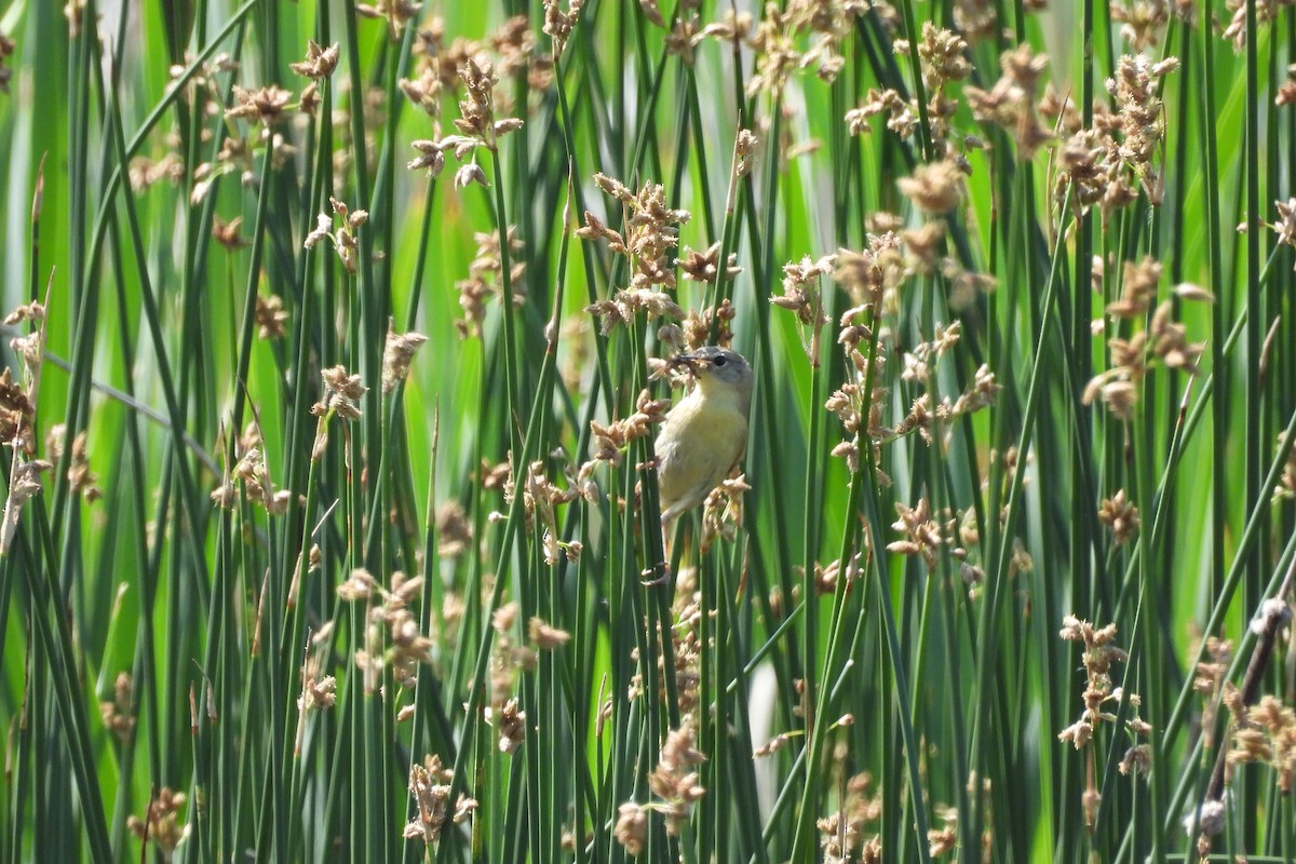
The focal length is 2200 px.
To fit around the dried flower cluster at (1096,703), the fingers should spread 36 millimetres.
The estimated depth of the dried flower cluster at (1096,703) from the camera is 896 millimetres.
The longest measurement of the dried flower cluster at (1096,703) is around 83 millimetres.
